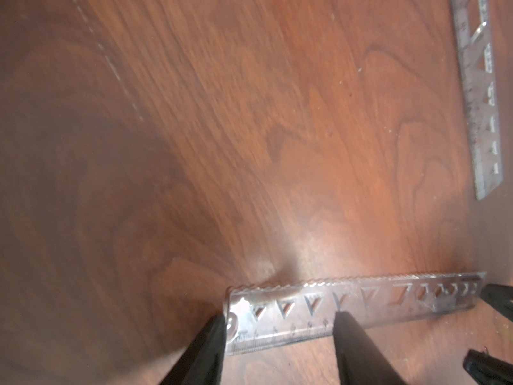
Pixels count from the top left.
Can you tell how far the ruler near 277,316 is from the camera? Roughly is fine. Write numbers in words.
Eleven centimetres
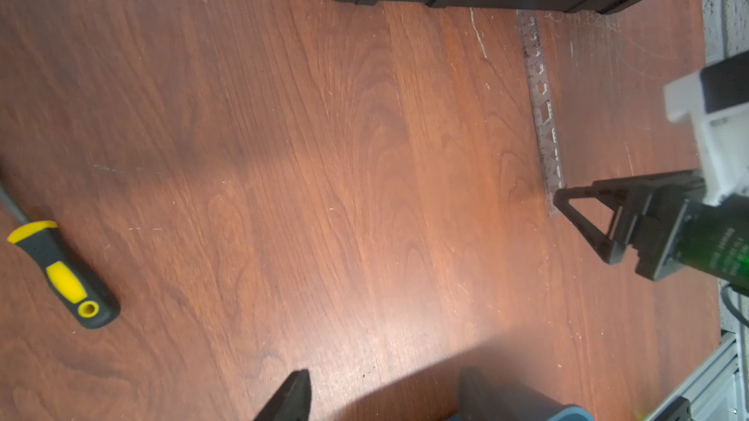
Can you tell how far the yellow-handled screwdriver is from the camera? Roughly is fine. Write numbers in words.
Fifteen centimetres
